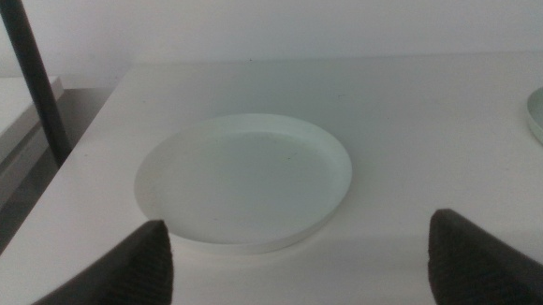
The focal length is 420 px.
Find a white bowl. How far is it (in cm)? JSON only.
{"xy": [244, 179], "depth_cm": 37.9}
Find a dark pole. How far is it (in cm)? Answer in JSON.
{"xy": [31, 62], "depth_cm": 40.2}
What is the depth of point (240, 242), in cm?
31.5
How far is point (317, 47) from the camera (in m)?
0.606
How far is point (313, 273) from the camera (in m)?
0.291
